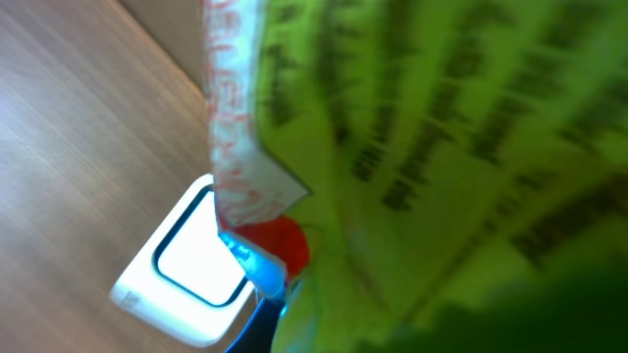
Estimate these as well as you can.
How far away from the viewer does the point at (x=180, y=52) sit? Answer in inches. 14.7in
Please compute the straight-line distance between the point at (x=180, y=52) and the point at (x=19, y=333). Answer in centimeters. 30.2cm
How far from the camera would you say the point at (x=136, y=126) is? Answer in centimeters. 31.8cm
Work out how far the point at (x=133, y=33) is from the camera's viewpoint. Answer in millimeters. 352mm
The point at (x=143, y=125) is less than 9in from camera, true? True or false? False
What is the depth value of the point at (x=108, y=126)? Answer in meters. 0.304m
